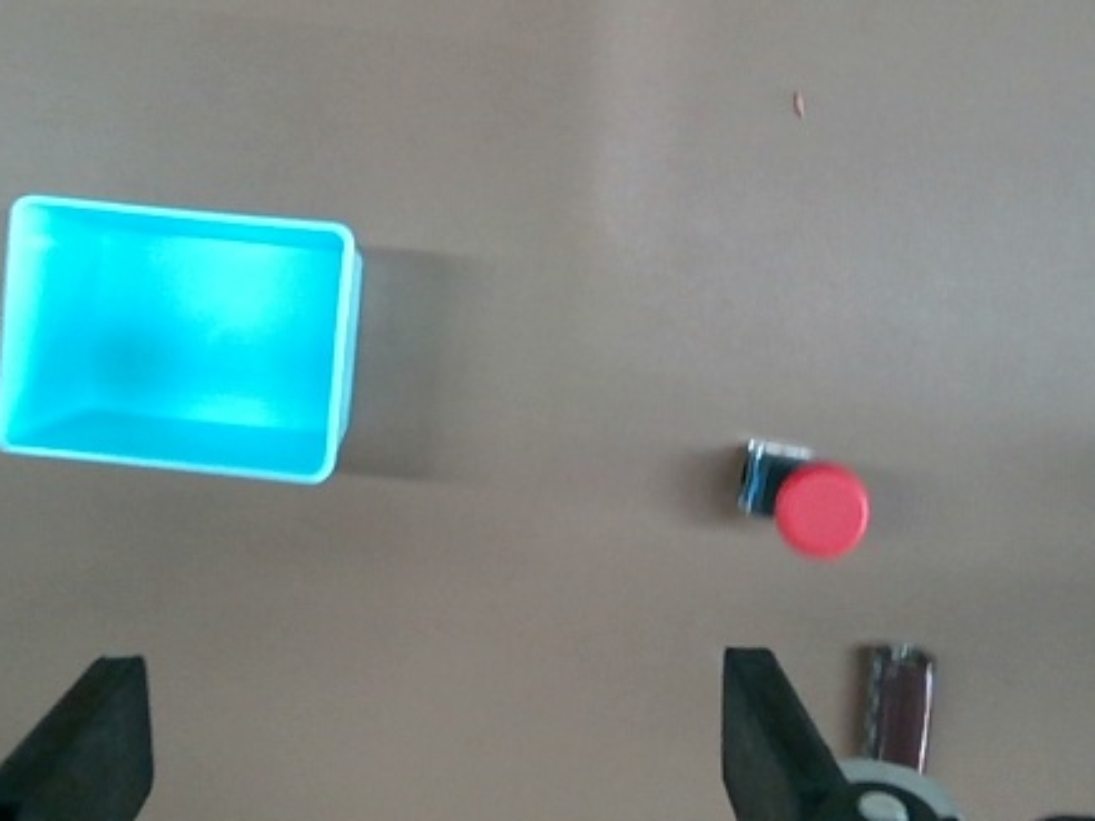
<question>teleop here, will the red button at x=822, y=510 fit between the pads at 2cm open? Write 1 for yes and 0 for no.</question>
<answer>0</answer>
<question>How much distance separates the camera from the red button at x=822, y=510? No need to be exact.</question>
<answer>~41cm</answer>
